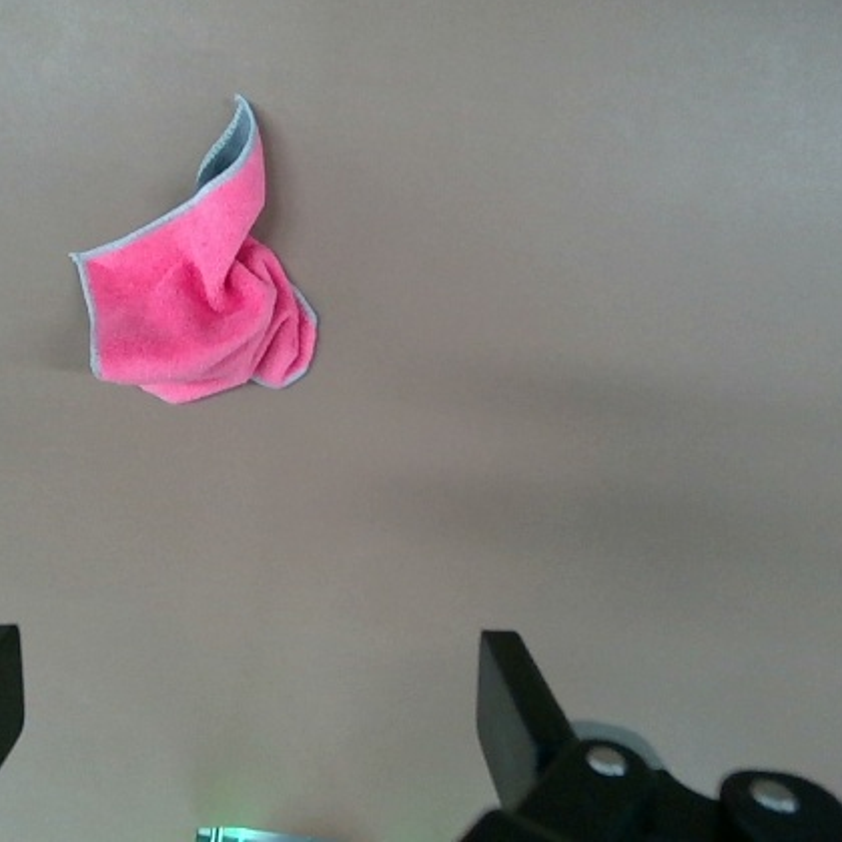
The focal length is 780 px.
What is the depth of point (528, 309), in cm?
54.5
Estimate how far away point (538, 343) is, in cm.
55.1
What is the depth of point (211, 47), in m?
0.51
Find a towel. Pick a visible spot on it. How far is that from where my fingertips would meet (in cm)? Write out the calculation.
Where the fingertips would meet: at (258, 646), depth ≈ 16.4 cm
Towel: at (195, 309), depth ≈ 51.2 cm
Forward = object depth − fingertip depth = 51.2 − 16.4 = 34.8 cm
Right of the fingertips ≈ -6.5 cm
Down from the fingertips ≈ -9.6 cm
Distance = √(forward² + right² + down²) = √(34.8² + (-6.5)² + (-9.6)²) = 36.7 cm
